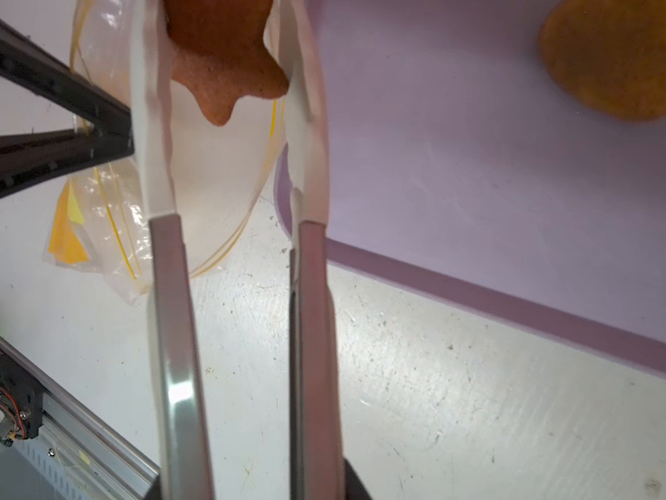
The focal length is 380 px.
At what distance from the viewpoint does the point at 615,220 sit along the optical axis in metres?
0.185

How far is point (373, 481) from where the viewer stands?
9.53 inches

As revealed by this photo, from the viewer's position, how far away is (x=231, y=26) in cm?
12.6

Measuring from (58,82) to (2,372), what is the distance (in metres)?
0.421

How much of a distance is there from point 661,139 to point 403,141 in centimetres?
9.6

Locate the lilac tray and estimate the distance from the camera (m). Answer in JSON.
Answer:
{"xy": [500, 158], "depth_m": 0.193}

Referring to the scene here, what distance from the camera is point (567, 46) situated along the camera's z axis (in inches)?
6.79

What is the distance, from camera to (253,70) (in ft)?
0.433

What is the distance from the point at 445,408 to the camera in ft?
0.724

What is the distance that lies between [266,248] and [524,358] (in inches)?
5.84

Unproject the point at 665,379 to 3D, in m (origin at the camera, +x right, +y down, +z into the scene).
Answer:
(0.136, 0.051, 0.188)

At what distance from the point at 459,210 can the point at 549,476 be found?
0.427 ft

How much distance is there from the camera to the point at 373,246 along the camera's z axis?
218mm

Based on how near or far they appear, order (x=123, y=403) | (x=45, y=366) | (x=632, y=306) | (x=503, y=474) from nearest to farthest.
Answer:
(x=632, y=306)
(x=503, y=474)
(x=123, y=403)
(x=45, y=366)

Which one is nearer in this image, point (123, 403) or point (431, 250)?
point (431, 250)

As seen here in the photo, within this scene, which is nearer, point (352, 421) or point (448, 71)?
point (448, 71)

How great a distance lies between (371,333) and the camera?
0.228 meters

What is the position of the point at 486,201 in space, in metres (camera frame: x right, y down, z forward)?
(0.070, -0.021, 0.198)

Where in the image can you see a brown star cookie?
(219,38)

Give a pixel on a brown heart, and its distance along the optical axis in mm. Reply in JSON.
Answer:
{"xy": [631, 33], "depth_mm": 166}
